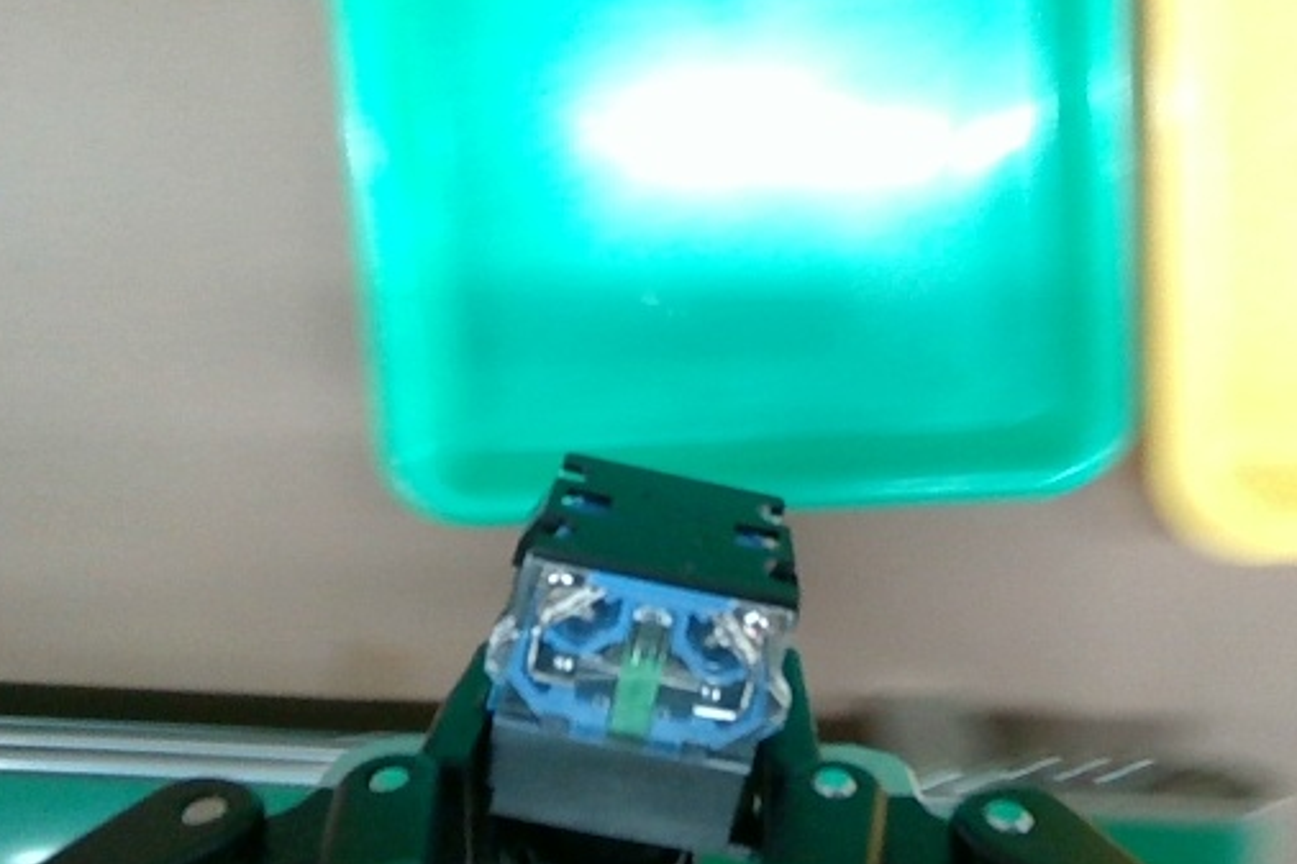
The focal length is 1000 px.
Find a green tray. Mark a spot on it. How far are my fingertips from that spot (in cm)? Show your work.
Where the fingertips would meet: at (643, 706), depth ≈ 16.4 cm
Green tray: at (734, 21), depth ≈ 33.9 cm
Ahead = object depth - fingertip depth = 33.9 - 16.4 = 17.5 cm
Right of the fingertips ≈ 1.9 cm
Down from the fingertips ≈ -17.0 cm
Distance = √(ahead² + right² + down²) = √(17.5² + 1.9² + (-17.0)²) = 24.5 cm
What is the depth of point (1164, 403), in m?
0.32
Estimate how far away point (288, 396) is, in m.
0.37
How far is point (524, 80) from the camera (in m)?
0.34
